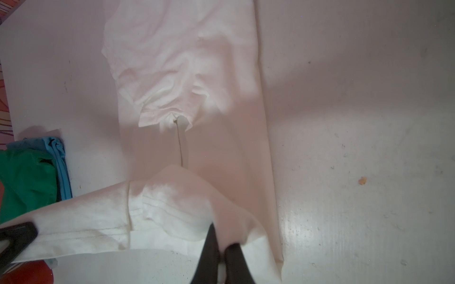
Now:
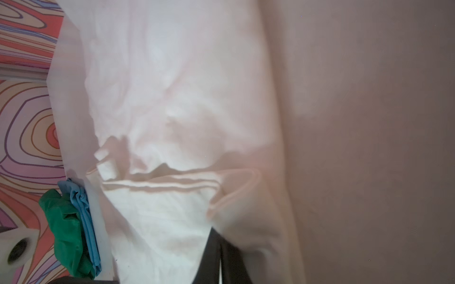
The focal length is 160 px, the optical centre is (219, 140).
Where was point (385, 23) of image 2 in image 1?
out of view
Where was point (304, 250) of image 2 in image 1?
[265, 87]
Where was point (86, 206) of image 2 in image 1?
[62, 156]
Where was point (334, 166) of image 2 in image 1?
[277, 44]
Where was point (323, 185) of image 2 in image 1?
[273, 54]
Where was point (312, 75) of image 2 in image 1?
[270, 9]
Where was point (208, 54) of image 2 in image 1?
out of view
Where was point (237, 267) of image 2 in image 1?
on the gripper
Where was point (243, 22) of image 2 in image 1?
out of view
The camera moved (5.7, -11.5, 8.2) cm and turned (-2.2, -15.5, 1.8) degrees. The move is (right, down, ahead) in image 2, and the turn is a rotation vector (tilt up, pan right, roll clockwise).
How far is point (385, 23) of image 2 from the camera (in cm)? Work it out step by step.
In image 1: out of view, so can't triangulate
Depth ~ 4.9 cm
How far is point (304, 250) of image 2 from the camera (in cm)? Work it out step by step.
In image 1: (265, 87)
Lens distortion: small, but non-square pixels can throw off triangulation
Depth ~ 7.6 cm
